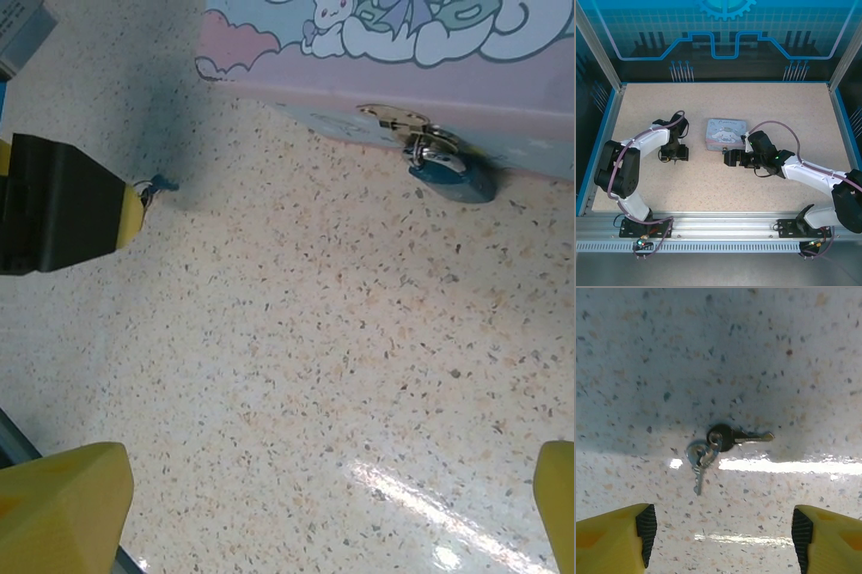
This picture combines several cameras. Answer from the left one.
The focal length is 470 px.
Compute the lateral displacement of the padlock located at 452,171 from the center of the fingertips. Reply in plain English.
It comes to 4.0 cm right.
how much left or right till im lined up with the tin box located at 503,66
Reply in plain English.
About 3.7 cm right, I think.
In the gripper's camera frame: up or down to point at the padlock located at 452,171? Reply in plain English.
Nudge it up.
